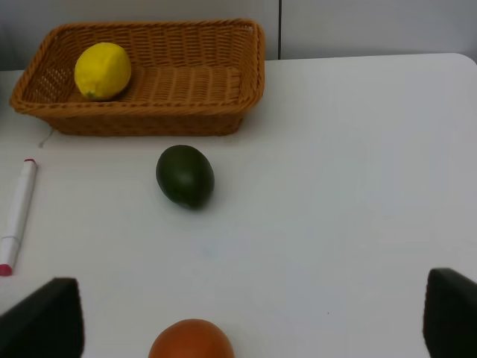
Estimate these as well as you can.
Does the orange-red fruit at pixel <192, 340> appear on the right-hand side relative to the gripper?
no
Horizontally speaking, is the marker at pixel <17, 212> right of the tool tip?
no
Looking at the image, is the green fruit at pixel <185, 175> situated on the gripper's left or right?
left
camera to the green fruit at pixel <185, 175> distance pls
45.8 centimetres
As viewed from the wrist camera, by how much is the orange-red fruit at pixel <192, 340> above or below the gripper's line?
16.3 centimetres down
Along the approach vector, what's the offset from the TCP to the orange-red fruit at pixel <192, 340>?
16.7 centimetres
